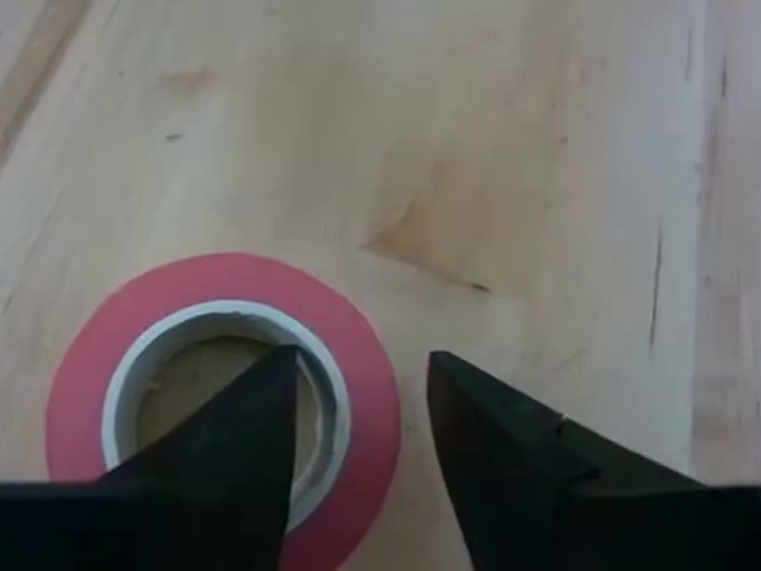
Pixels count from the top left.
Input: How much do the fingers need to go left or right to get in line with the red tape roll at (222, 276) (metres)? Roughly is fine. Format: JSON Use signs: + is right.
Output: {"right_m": -0.03}
